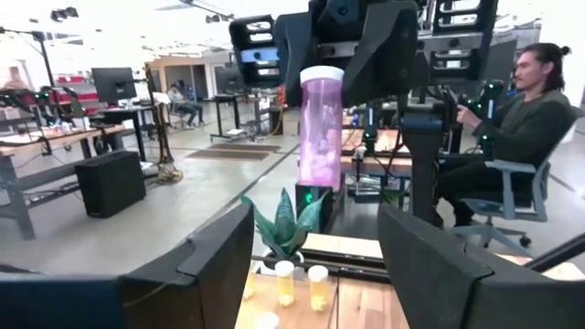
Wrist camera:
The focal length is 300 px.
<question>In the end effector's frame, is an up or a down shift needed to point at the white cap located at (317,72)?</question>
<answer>up</answer>
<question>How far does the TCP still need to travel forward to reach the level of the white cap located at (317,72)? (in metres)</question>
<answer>0.060 metres</answer>
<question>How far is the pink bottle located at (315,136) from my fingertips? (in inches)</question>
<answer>1.9 inches</answer>
